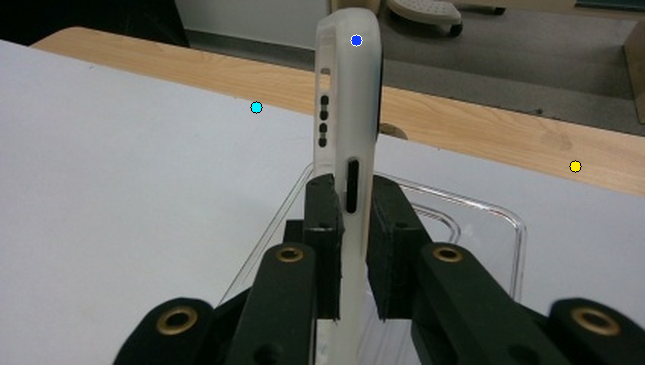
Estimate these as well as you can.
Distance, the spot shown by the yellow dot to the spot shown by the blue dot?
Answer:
285 mm.
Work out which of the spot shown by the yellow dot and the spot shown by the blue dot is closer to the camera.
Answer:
The spot shown by the blue dot.
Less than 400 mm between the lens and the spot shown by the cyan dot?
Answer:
Yes.
